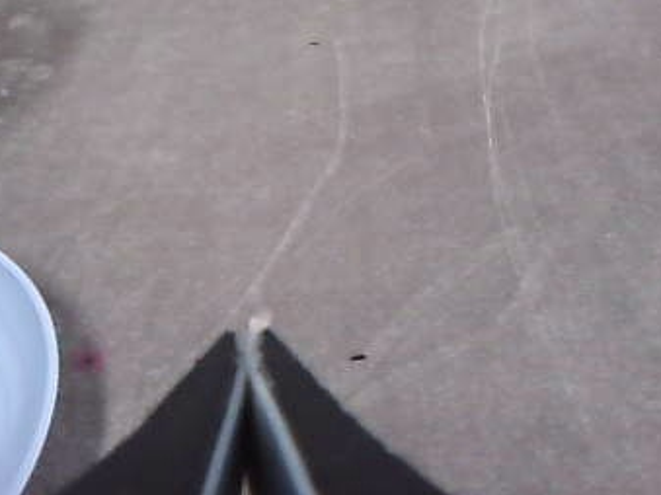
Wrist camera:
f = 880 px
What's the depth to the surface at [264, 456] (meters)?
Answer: 0.108 meters.
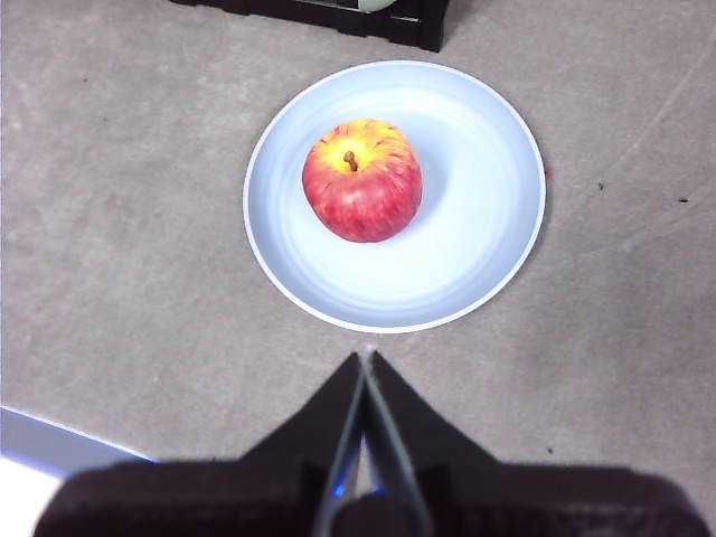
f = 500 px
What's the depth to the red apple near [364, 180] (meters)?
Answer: 0.287 meters.
